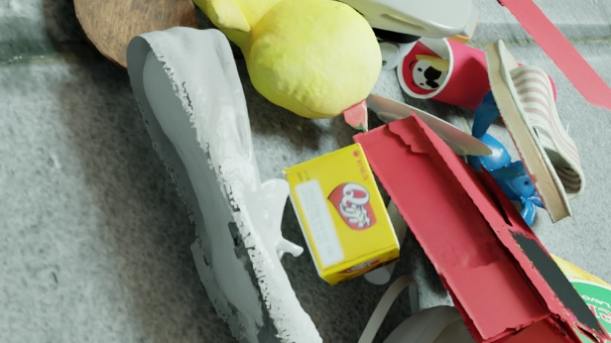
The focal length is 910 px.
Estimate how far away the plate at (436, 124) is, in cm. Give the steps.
Edges: (366, 99), (490, 154)
Real size across the view ≈ 12.5 cm
Size in pixels = √((490 − 366)² + (154 − 99)²) = 136 px
Distance from the camera = focal length × real size / size in pixels = 910 × 12.5 / 136 = 83.6 cm
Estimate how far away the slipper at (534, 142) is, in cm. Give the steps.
Edges: (501, 41), (570, 217)
Real size across the view ≈ 17.3 cm
Size in pixels = √((570 − 501)² + (217 − 41)²) = 189 px
Distance from the camera = focal length × real size / size in pixels = 910 × 17.3 / 189 = 83.3 cm
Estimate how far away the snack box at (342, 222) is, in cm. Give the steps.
Edges: (319, 155), (363, 274)
Real size across the view ≈ 9.6 cm
Size in pixels = √((363 − 319)² + (274 − 155)²) = 127 px
Distance from the camera = focal length × real size / size in pixels = 910 × 9.6 / 127 = 68.8 cm
